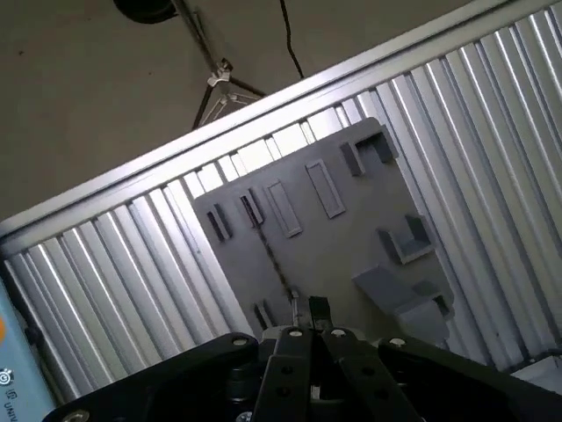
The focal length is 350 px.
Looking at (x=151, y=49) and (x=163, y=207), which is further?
(x=151, y=49)

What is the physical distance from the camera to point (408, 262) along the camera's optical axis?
36.1cm

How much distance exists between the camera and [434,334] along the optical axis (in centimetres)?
22.5

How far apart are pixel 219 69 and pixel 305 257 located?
596 mm

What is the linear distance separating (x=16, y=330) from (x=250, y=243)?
23.4cm

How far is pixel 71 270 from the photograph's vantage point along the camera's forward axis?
35.9 cm

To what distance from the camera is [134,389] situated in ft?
0.27

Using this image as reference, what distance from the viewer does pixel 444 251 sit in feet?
1.22

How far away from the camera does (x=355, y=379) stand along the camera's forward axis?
83 millimetres

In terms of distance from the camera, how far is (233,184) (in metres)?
0.35

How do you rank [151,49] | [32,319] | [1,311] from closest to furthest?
[1,311]
[32,319]
[151,49]

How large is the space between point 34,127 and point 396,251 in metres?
1.23

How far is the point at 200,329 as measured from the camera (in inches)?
14.43

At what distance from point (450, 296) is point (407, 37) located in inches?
10.76

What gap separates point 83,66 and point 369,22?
0.92 metres

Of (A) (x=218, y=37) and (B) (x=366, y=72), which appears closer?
(B) (x=366, y=72)

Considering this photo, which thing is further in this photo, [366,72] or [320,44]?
[320,44]

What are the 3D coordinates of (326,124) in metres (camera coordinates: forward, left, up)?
(0.356, -0.046, 0.093)

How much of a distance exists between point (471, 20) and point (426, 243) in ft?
0.77

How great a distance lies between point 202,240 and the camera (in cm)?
36.1

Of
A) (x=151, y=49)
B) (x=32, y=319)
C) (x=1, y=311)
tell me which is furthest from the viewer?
(x=151, y=49)

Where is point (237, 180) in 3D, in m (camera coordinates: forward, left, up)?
(0.348, 0.044, 0.034)

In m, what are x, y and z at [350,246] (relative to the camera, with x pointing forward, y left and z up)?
(0.357, -0.071, -0.032)
